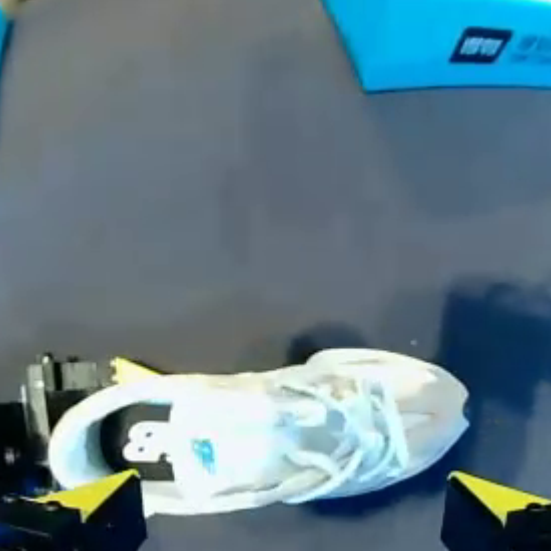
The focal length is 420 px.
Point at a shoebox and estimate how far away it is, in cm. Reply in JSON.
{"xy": [407, 35], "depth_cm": 28.2}
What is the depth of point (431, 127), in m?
0.364
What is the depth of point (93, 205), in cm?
34.4
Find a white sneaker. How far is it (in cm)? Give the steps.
Location: (357, 419)
Endpoints: (249, 373), (268, 504)
Size in the image = √((268 − 249)² + (504 − 373)²) = 132 px
Physical size ≈ 8.3 cm
Depth = focal length × physical size ÷ size in the image = 420 × 8.3 ÷ 132 = 26.4 cm
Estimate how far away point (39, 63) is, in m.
0.360
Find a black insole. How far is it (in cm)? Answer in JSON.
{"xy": [131, 425], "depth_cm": 28.3}
